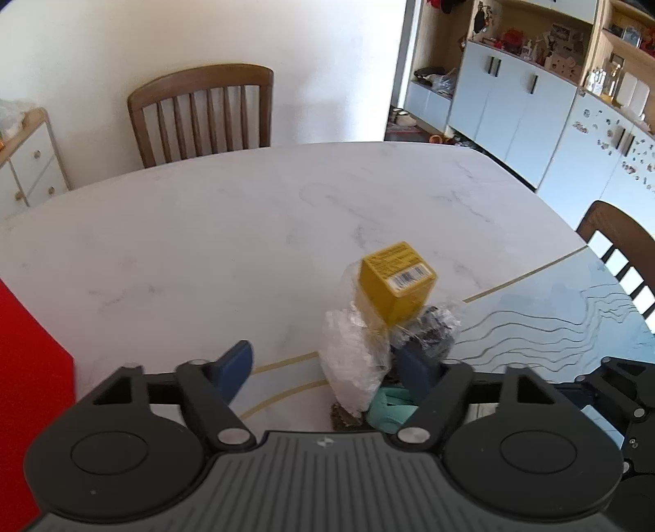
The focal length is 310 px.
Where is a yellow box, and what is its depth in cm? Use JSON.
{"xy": [396, 282], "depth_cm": 15.3}
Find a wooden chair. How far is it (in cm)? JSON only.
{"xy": [205, 111], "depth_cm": 82.1}
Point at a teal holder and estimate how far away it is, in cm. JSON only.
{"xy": [389, 405], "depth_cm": 15.4}
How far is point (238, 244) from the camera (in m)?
0.262
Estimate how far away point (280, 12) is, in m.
0.708
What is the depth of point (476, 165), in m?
0.426
